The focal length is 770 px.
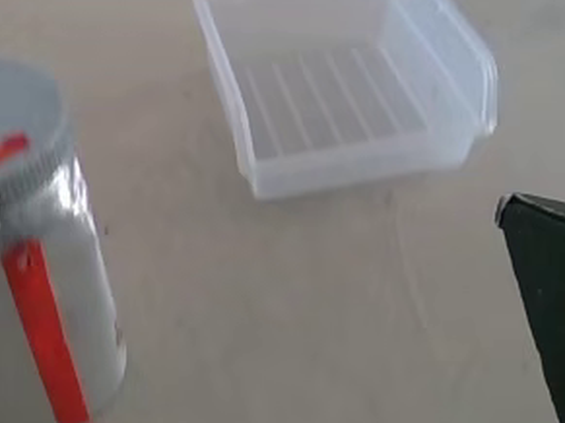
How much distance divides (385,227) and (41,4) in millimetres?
223

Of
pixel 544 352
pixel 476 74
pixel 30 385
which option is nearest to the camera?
pixel 544 352

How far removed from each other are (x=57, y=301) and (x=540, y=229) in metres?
0.135

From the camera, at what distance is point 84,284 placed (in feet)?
0.666

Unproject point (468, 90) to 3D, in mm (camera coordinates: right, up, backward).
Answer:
(68, 45, -294)

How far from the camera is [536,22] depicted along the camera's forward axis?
0.380 metres

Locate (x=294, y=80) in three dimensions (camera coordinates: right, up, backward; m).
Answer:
(0.005, 0.059, -0.348)

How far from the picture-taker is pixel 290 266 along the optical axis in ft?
0.912

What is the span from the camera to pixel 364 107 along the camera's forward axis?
0.335 meters

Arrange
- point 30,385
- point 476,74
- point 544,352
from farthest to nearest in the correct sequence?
1. point 476,74
2. point 30,385
3. point 544,352

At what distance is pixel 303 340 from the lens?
258 mm

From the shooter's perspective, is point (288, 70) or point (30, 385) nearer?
point (30, 385)

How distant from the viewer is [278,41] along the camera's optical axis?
0.363 meters

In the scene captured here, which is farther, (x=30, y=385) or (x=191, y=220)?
(x=191, y=220)

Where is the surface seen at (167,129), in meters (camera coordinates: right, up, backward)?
(-0.049, 0.035, -0.324)

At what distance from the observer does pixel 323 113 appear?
332 millimetres

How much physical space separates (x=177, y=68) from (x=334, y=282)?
0.451 feet

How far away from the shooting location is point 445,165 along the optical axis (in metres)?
0.311

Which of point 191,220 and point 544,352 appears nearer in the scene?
point 544,352

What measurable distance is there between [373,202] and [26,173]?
0.162 m

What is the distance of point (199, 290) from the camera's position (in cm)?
27.1

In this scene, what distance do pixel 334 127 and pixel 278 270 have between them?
7.8 cm

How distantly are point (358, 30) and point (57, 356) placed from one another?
0.222 metres
